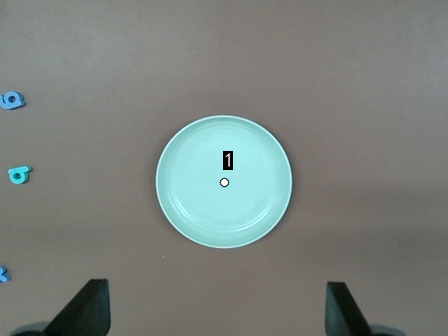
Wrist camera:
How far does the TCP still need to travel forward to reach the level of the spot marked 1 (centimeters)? Approx. 39.5cm
